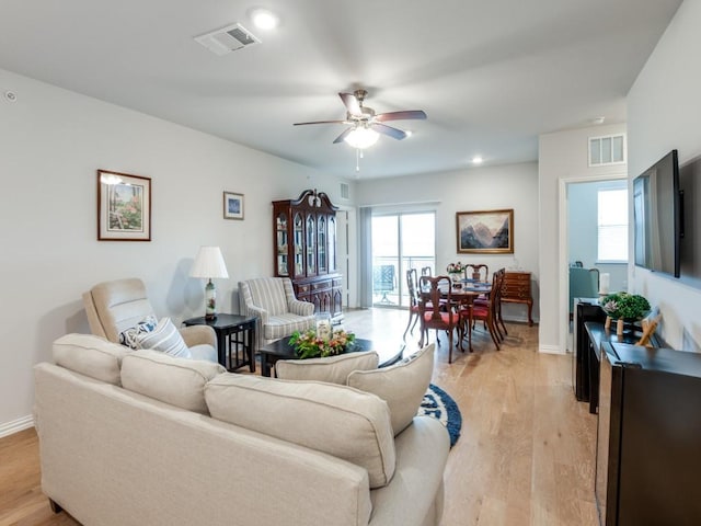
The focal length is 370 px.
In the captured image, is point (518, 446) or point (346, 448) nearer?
point (346, 448)

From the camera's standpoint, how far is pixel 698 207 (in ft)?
6.11

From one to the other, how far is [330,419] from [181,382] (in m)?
0.66

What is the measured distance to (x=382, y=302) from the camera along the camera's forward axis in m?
7.59

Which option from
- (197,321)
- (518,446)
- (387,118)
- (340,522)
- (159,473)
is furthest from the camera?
(197,321)

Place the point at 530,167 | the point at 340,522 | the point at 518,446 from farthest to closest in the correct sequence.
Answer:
1. the point at 530,167
2. the point at 518,446
3. the point at 340,522

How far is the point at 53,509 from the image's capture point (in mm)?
1845

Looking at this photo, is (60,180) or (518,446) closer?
(518,446)

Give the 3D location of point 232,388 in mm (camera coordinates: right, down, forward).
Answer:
(-407, 433, 1265)

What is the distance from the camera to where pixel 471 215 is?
639cm

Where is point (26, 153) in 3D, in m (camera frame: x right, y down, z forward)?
(-2.42, -0.81, 2.74)

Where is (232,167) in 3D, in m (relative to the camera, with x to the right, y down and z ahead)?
(-1.46, -1.19, 4.53)

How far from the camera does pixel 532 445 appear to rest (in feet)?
7.95

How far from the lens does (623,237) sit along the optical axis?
6043mm

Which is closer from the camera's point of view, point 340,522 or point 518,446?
point 340,522

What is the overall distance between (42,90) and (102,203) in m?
0.91

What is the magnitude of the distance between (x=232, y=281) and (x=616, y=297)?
387cm

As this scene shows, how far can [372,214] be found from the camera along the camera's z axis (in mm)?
7461

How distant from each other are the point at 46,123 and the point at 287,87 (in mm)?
1888

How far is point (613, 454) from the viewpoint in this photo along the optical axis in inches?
59.4

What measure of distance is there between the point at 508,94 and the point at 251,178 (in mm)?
3146

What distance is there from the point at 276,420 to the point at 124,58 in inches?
105

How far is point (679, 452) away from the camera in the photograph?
1401 mm
